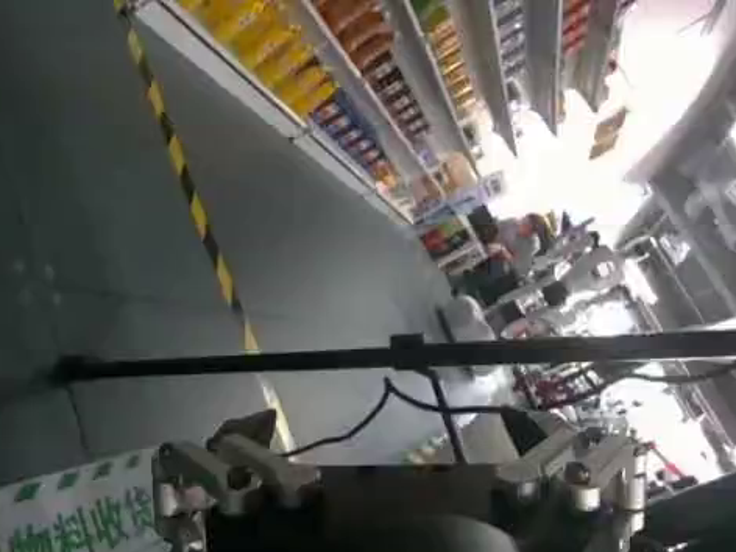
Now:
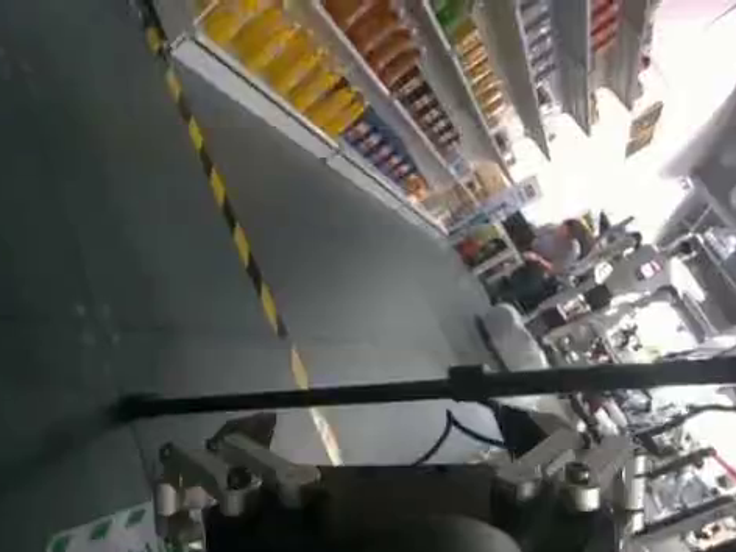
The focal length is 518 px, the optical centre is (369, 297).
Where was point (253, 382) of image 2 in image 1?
[202, 354]
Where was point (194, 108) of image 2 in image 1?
[156, 71]
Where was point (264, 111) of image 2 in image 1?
[231, 83]
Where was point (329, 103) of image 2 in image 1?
[299, 81]
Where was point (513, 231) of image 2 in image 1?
[478, 225]
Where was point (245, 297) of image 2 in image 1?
[200, 268]
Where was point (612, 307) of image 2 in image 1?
[568, 305]
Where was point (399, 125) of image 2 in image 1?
[370, 110]
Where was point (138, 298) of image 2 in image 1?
[83, 260]
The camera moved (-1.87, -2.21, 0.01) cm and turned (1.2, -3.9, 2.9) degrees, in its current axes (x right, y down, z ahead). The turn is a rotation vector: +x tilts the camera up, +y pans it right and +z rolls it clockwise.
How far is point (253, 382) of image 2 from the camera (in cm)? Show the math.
Same point in image 1: (202, 354)
Lens distortion: small
Without the rotation = (202, 354) rotated by (-1.2, 3.9, -2.9) degrees = (243, 371)
Parallax in y = 371 − 382 = -11 px
Pixels from centre = 371 − 297 = 74 px
Depth = (focal length × move down − pixels from centre × move ahead) / parallax = (518 × (-2.21) − 74 × 0.01) / (-11) = (-1144.78 − 0.74) / (-11) = -1145.52 / (-11) = 104.1 cm
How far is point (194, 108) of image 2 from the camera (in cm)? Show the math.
Same point in image 1: (156, 71)
Lens distortion: small
Without the rotation = (156, 71) rotated by (-1.2, 3.9, -2.9) degrees = (187, 99)
Parallax in y = 99 − 108 = -9 px, too small to triangulate
Estimated depth ≈ 151.5 cm
